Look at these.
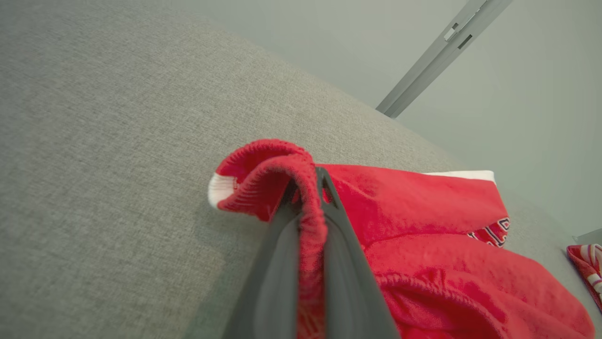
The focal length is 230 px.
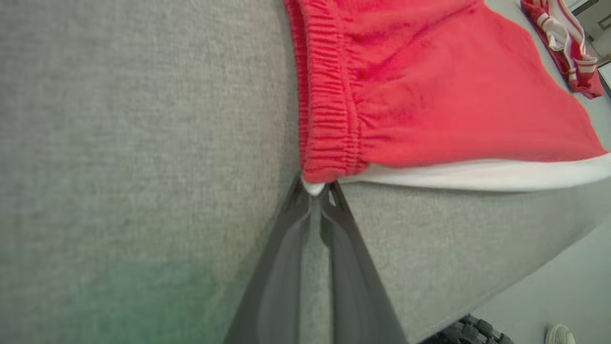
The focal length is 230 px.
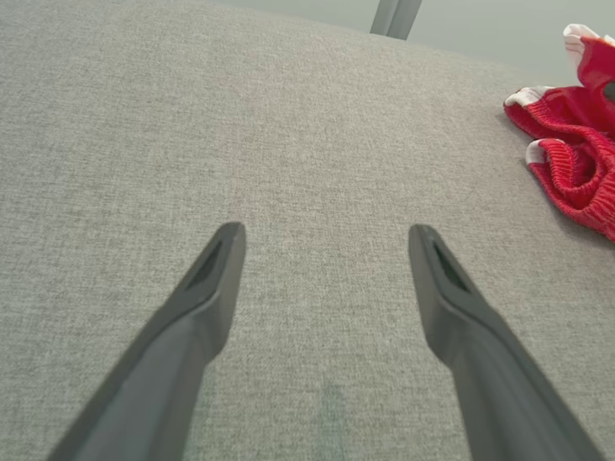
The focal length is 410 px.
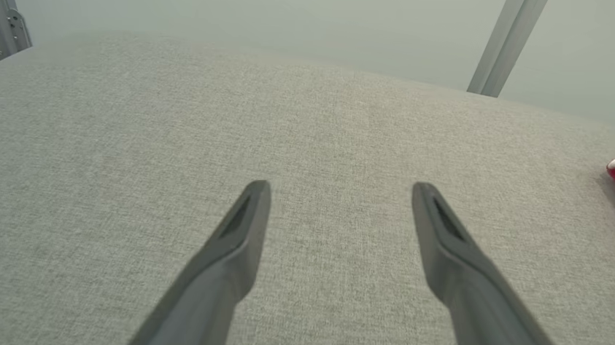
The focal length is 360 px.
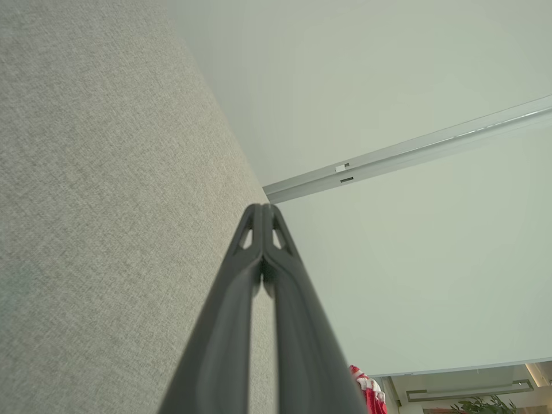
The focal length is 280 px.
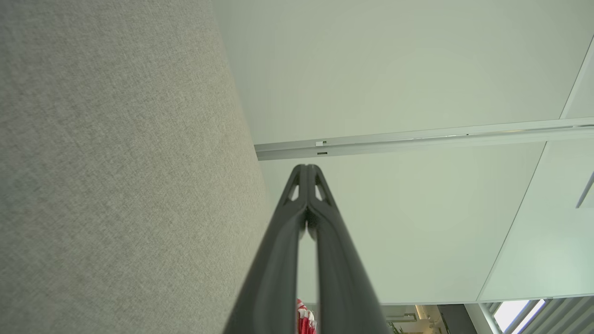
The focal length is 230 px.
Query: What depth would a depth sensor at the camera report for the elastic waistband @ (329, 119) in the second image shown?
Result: 3.7 in.
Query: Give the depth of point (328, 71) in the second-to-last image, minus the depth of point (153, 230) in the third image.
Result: 18.0 in.
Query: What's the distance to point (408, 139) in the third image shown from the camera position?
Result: 10.1 in.
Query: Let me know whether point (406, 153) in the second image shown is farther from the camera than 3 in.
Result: Yes.
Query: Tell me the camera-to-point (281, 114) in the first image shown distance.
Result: 8.4 in.
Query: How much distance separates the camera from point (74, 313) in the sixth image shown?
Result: 4.8 in.
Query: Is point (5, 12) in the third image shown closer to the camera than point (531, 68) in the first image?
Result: Yes.
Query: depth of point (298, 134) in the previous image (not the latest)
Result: 28.3 in.
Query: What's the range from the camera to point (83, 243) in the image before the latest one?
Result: 5.8 in.
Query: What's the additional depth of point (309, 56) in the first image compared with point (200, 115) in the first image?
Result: 16.3 in.
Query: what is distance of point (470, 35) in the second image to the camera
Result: 7.1 in.
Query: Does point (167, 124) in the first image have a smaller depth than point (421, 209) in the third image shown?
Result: Yes.
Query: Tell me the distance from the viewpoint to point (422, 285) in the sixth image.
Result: 43.1 in.
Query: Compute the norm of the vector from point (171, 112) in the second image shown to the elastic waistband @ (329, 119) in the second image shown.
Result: 2.3 in.
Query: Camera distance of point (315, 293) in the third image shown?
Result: 6.7 in.
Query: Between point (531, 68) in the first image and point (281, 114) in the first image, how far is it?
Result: 26.3 in.
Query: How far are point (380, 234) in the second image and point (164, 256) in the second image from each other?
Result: 3.5 in.
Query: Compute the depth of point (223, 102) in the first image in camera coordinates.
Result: 7.4 in.
